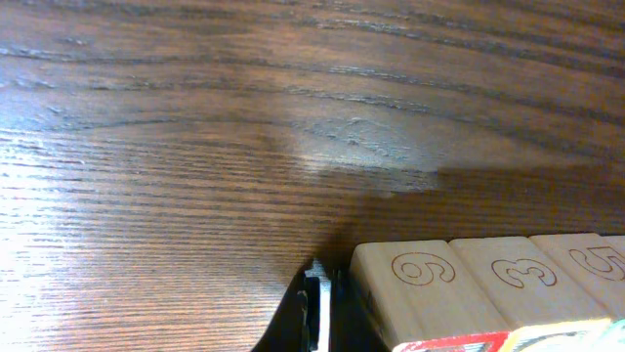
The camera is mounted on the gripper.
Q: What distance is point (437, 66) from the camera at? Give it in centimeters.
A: ~6.8 centimeters.
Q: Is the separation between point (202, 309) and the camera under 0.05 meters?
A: Nope.
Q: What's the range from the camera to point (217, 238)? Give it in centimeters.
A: ~8.2 centimeters.
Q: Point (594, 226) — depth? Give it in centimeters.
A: ~11.0 centimeters.
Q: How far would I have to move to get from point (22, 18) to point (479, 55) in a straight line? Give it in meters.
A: ~0.085 meters.
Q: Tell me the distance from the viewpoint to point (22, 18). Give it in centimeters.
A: ~5.1 centimeters.
